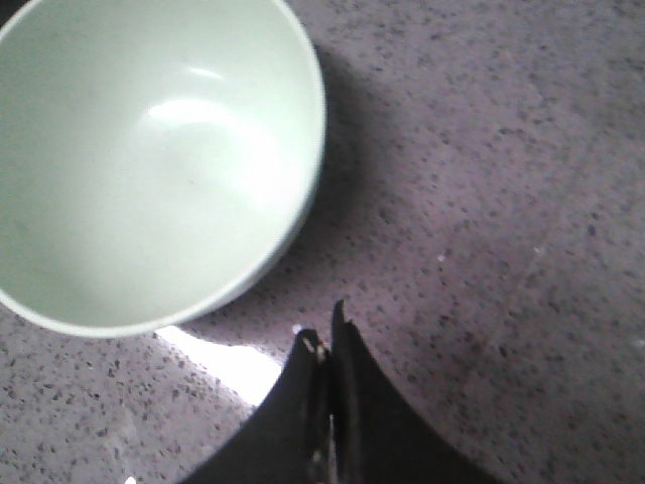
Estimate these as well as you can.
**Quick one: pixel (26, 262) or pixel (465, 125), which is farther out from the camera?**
pixel (465, 125)

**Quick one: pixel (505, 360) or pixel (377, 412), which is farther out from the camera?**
pixel (505, 360)

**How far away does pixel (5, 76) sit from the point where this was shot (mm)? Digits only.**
177

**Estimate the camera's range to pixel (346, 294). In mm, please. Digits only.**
187

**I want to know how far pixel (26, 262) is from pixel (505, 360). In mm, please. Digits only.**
166

